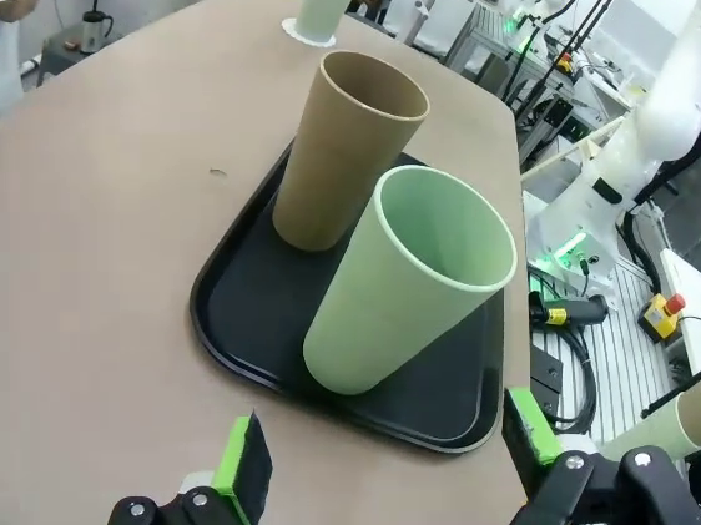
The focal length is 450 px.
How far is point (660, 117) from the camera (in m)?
0.595
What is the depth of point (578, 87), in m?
2.125
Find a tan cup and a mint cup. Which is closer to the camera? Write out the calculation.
Tan cup: pixel (353, 79), depth ≈ 34.3 cm
Mint cup: pixel (372, 334), depth ≈ 25.1 cm
Depths: 25.1 < 34.3
Closer to the camera: mint cup
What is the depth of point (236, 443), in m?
0.099
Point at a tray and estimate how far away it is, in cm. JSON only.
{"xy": [258, 288], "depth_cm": 34.3}
